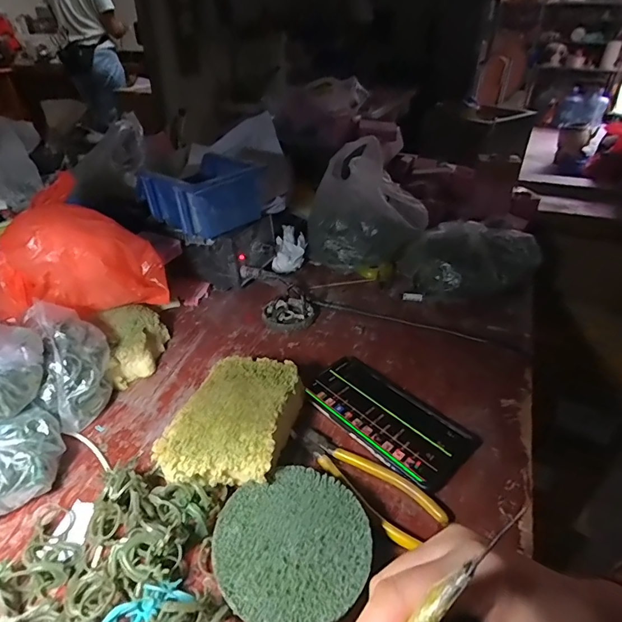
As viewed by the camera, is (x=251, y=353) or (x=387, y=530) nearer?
(x=387, y=530)

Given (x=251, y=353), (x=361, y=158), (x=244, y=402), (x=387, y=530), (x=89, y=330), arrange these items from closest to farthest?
(x=387, y=530) < (x=244, y=402) < (x=89, y=330) < (x=251, y=353) < (x=361, y=158)

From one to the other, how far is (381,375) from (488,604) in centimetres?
28.5

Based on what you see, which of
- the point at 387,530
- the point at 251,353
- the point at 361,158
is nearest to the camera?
the point at 387,530

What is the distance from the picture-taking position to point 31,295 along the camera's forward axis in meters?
0.448

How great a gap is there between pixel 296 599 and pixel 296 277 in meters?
0.464

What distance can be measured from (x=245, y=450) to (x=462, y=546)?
18.3 centimetres

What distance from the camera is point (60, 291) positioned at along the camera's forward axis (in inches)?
17.57

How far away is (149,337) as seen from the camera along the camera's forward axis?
48.4cm

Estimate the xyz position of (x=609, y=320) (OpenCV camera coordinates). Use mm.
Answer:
(507, 17, 698)

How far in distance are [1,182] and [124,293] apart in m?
0.374

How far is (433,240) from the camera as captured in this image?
0.628 m

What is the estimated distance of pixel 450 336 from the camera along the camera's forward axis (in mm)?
519

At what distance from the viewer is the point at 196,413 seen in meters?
0.362

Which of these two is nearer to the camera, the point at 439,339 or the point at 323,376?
the point at 323,376

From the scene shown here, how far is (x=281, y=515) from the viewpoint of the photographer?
0.995 ft

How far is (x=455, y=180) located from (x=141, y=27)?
167.3 cm

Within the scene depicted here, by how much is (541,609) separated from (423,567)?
0.165 ft

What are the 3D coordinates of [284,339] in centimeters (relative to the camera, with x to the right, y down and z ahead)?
(-3.4, 3.6, 52.9)

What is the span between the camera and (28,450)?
0.331 metres

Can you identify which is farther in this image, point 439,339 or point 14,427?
point 439,339

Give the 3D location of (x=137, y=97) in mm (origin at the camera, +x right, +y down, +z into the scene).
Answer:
(-851, -1048, 2019)

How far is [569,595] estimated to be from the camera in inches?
7.44
